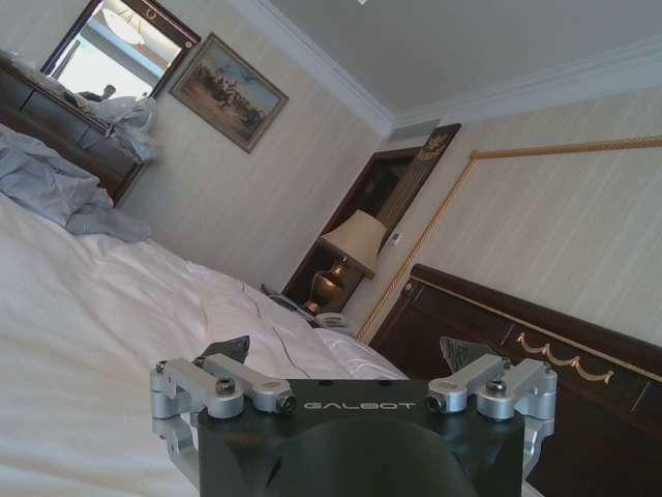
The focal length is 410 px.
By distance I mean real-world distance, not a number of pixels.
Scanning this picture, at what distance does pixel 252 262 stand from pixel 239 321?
8.798 feet

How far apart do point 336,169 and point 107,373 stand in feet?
10.947

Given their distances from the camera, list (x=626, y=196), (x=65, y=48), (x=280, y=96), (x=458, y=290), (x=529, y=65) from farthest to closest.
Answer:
(x=280, y=96) → (x=65, y=48) → (x=529, y=65) → (x=458, y=290) → (x=626, y=196)

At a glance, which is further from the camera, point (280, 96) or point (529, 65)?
point (280, 96)

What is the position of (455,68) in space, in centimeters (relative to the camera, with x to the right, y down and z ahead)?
(85.7, -120.1, 267.2)

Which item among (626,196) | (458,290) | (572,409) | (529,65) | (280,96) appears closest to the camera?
(572,409)

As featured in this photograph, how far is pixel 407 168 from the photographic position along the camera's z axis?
128.65 inches

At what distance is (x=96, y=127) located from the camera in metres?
2.617

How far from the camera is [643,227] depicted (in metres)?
1.365

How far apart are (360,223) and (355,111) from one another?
1.628m

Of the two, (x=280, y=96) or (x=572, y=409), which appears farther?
(x=280, y=96)

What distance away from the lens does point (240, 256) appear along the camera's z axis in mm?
3512

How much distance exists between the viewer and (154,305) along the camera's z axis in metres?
0.786

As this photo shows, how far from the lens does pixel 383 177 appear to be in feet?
12.018

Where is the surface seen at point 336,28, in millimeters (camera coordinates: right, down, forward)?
(80, -1664, 3030)

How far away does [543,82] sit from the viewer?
2.260 m

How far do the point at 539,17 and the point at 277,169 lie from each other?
2165 mm

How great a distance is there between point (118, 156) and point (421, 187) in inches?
79.92

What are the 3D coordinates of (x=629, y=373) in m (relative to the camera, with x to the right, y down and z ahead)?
(0.840, 0.340, 1.114)

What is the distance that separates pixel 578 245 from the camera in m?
1.523

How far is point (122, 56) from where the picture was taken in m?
2.952

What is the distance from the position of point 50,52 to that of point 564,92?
3297 millimetres

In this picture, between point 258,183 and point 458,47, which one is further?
point 258,183
